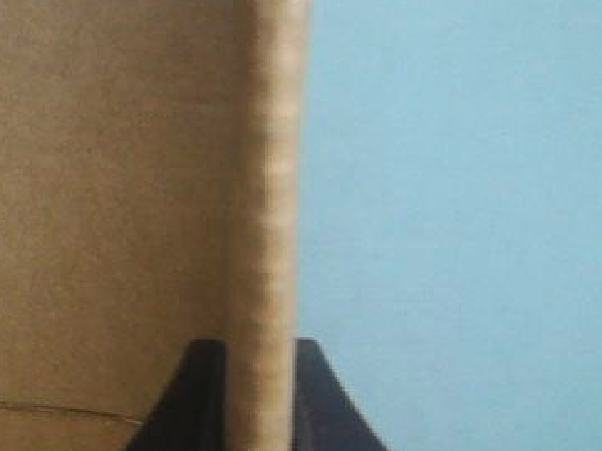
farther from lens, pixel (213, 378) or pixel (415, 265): pixel (415, 265)
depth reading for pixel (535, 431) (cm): 38
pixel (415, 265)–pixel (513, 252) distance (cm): 5
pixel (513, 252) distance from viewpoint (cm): 39
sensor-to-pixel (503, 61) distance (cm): 41
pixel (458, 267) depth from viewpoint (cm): 39
